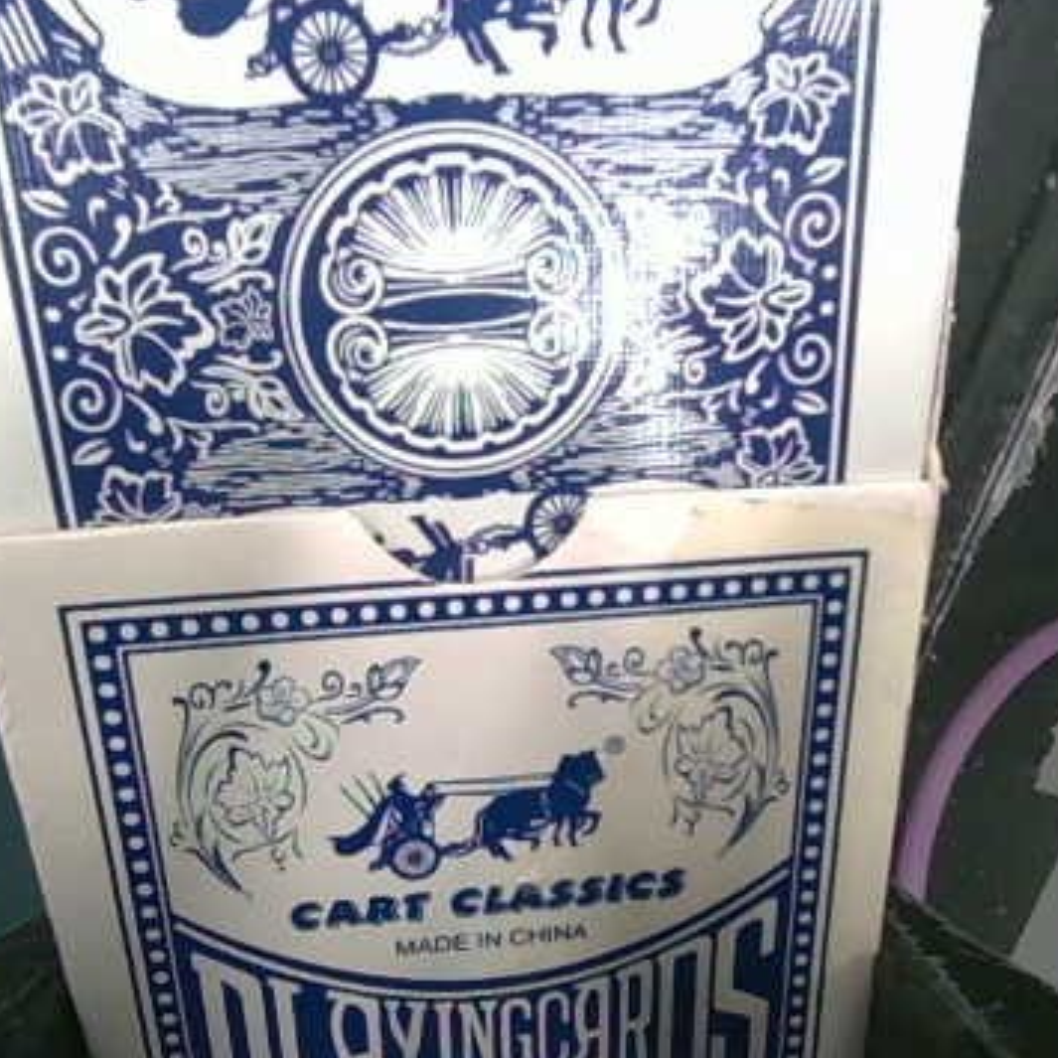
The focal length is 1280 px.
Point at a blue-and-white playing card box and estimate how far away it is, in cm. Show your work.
Location: (463, 827)
Edges: (57, 938), (879, 912)
Apparent span = sqrt((879 - 57)^2 + (938 - 912)^2) = 822 px
Real span: about 6.2 cm
Depth = focal length * real span / apparent span = 1280 * 6.2 / 822 = 9.7 cm
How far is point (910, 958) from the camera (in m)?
0.100
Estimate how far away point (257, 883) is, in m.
0.093
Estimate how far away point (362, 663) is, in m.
0.086
